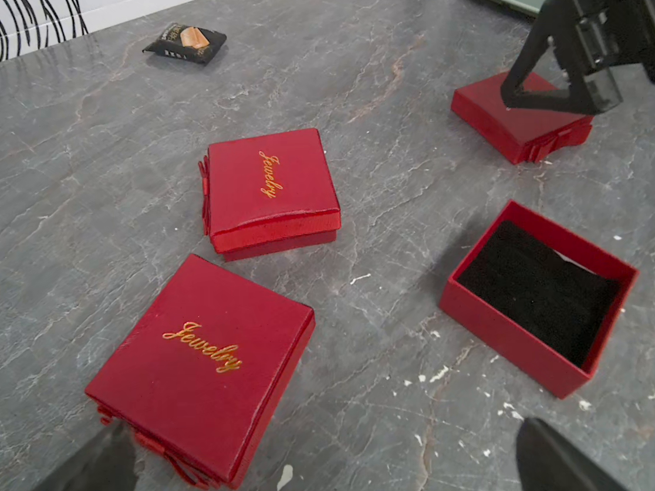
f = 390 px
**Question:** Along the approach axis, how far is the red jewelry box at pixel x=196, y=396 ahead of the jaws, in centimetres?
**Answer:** 6.9

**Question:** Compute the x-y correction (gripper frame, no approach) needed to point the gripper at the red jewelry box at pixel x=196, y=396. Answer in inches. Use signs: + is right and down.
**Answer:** [-2.4, 2.8]

